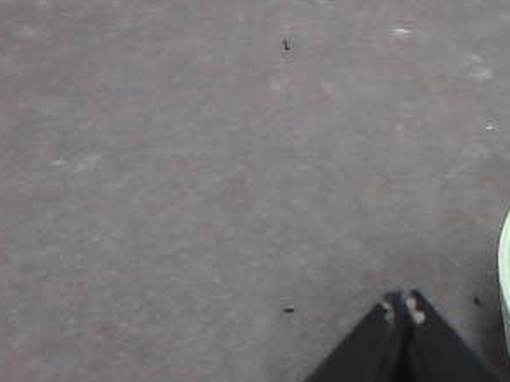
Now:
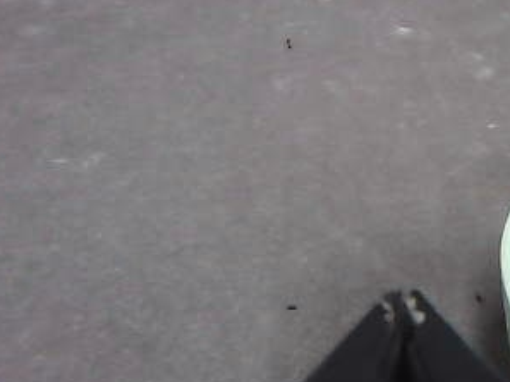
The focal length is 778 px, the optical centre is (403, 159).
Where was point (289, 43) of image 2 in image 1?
[286, 45]
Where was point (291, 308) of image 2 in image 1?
[288, 311]
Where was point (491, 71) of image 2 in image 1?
[489, 72]
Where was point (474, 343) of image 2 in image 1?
[473, 344]
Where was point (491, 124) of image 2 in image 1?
[490, 125]
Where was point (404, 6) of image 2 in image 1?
[402, 7]
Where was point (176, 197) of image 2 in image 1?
[173, 199]
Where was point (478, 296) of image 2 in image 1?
[476, 299]
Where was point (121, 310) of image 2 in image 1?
[117, 313]
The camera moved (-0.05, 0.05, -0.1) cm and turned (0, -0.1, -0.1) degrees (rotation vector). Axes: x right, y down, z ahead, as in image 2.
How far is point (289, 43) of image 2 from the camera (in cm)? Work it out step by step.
Same point in image 1: (286, 45)
Lens distortion: small
Corrected for the turn = (286, 45) rotated by (0, 0.1, 0.1) degrees = (288, 45)
Parallax in y = 45 − 43 = 2 px, too small to triangulate
Estimated depth ≈ 51.4 cm
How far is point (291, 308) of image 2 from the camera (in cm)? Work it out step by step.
Same point in image 1: (288, 311)
Lens distortion: small
Corrected for the turn = (288, 311) rotated by (0, 0.1, 0.1) degrees = (289, 311)
Parallax in y = 311 − 308 = 3 px, too small to triangulate
Estimated depth ≈ 30.3 cm
